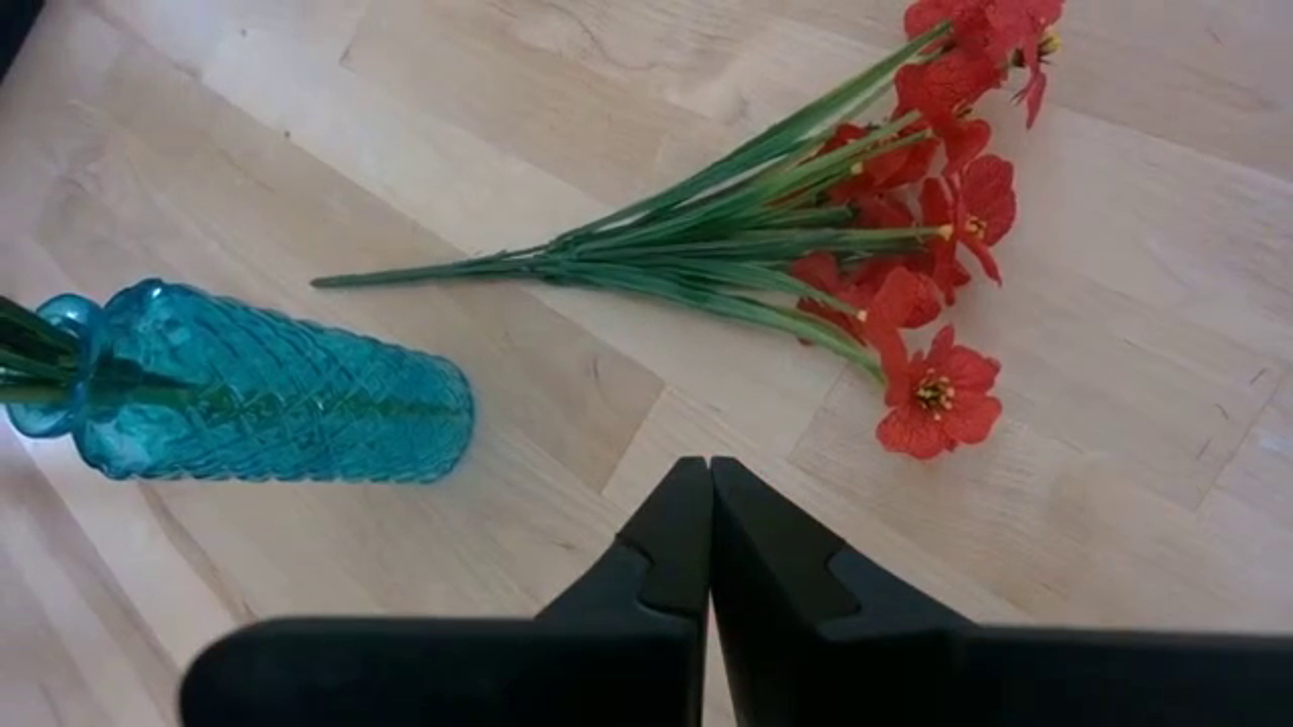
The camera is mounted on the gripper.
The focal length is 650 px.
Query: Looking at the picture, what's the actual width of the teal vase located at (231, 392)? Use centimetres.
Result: 5.0 centimeters
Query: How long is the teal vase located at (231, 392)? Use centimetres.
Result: 12.1 centimeters
